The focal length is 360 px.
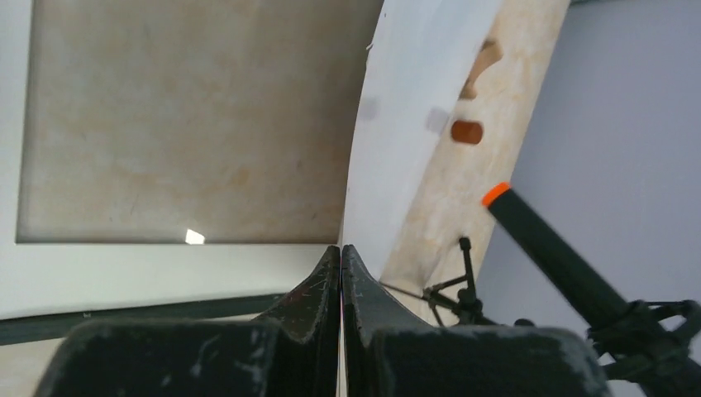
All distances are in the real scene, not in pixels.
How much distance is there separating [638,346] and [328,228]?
27.9 cm

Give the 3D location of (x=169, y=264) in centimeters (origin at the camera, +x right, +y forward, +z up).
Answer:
(-14.9, 29.2, -5.2)

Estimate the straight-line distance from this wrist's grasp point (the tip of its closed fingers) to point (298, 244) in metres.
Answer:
0.220

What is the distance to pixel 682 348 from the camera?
25.3 cm

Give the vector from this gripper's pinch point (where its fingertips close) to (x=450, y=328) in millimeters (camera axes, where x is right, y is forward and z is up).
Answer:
(13, -116, 8)

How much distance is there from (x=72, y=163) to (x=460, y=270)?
0.489 m

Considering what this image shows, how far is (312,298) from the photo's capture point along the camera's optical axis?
87mm

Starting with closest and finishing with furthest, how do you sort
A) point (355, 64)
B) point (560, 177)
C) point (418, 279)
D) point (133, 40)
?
point (133, 40) → point (355, 64) → point (418, 279) → point (560, 177)

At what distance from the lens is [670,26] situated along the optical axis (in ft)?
1.662

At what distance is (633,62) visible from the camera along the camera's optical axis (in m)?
0.532

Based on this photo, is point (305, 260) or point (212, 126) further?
point (305, 260)

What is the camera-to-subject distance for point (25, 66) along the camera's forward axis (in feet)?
0.701

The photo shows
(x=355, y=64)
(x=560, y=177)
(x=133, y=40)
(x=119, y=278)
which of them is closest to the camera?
(x=133, y=40)

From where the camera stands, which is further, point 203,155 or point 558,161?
point 558,161

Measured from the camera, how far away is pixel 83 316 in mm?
258

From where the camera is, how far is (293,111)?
0.326m

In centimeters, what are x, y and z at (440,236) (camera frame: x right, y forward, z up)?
(12.5, 50.0, -5.0)

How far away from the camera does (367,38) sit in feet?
1.165

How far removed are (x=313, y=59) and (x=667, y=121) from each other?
500 millimetres

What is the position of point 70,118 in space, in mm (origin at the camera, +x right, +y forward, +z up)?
(-185, 233, 54)

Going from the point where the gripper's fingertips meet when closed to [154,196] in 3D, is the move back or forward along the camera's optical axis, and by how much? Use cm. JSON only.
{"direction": "forward", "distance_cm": 12.5}

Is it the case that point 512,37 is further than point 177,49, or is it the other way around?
point 512,37

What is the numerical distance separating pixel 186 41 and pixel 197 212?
0.132 m

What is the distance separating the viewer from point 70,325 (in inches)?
9.82

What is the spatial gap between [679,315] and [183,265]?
0.393m

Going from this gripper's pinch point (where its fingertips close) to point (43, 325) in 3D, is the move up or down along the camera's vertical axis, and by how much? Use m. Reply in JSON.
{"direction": "down", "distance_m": 0.064}

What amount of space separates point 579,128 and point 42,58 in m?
0.664
